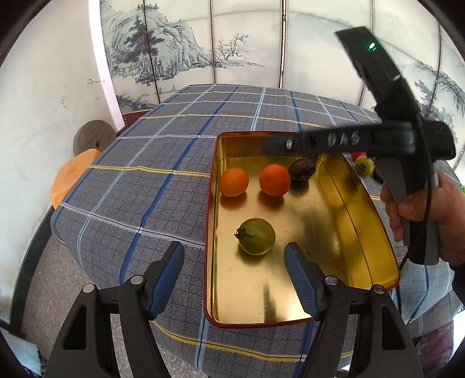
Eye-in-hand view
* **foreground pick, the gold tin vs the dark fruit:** the gold tin
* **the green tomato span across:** 3.6 centimeters
